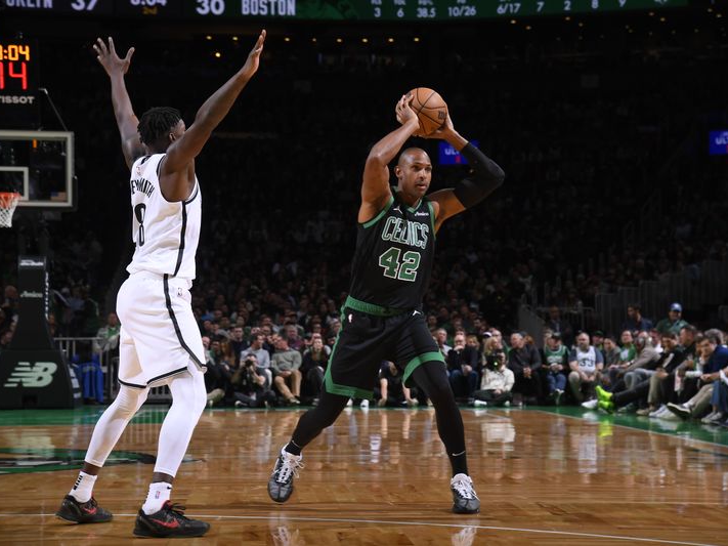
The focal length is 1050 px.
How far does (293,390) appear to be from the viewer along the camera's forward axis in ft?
58.4

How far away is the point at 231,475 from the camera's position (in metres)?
7.64

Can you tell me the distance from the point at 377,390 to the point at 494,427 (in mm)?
5582

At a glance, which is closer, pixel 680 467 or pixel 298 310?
pixel 680 467

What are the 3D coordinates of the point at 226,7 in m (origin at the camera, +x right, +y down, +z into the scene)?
(-3.35, -6.48, 25.64)

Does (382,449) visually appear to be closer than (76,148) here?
Yes

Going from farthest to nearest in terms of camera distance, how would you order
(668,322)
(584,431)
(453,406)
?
(668,322) → (584,431) → (453,406)

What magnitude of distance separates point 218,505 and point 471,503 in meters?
1.48

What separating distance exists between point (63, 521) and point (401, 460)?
3723mm

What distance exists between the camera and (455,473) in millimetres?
6148

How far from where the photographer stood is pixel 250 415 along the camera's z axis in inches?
596

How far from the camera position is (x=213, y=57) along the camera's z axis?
3114 cm

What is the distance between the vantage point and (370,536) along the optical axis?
16.9 ft

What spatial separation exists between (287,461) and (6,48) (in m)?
10.3

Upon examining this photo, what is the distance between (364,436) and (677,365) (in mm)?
6213

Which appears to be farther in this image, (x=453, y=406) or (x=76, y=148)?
(x=76, y=148)

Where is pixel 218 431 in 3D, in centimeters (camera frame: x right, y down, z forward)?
(-165, 181, 1195)

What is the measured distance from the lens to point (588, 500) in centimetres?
644

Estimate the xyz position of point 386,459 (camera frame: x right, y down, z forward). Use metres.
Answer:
(0.19, 1.58, 8.85)

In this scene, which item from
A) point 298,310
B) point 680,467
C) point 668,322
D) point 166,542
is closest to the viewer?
point 166,542

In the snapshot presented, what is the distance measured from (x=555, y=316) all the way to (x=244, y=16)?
1088cm

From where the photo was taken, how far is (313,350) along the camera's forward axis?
18017 millimetres

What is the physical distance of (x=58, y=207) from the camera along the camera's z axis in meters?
15.3
